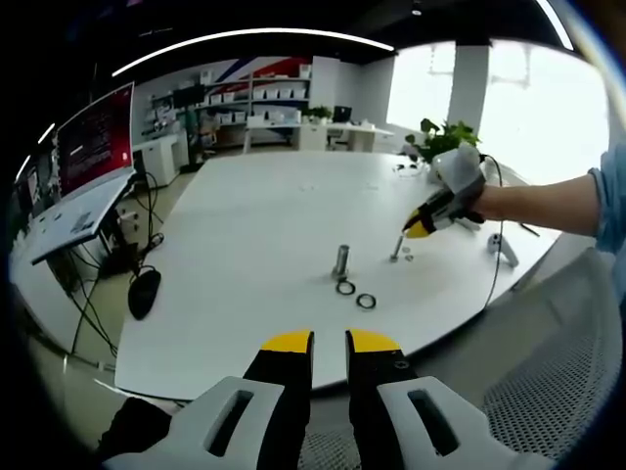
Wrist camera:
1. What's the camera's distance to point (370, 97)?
4.42 m
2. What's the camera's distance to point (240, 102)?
4.25 m
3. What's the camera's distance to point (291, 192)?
0.67 m
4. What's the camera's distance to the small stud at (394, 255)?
0.43 m
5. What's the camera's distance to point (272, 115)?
4.71 m
